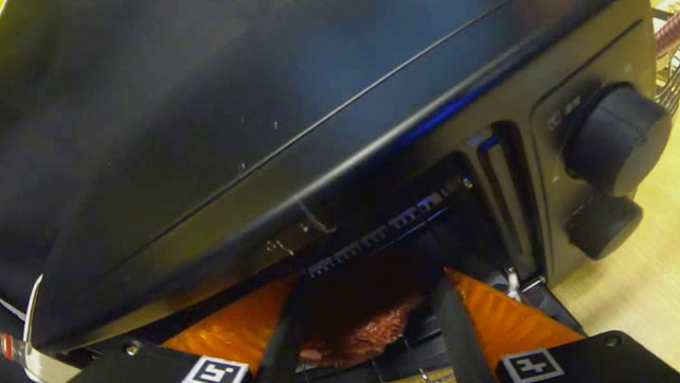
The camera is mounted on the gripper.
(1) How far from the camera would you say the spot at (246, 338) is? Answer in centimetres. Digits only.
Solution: 9.9
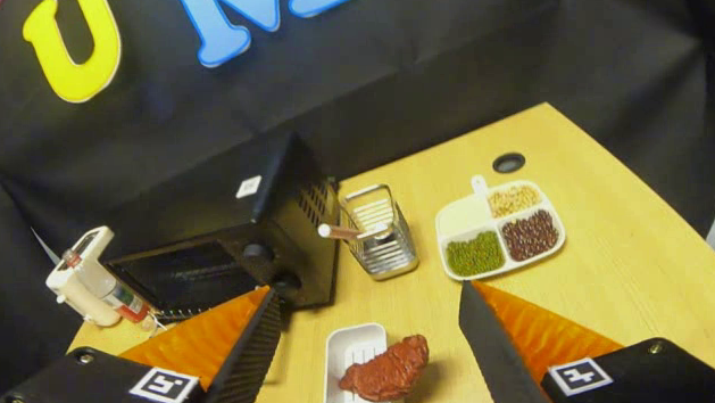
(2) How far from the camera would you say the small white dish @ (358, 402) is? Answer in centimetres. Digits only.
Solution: 32.8
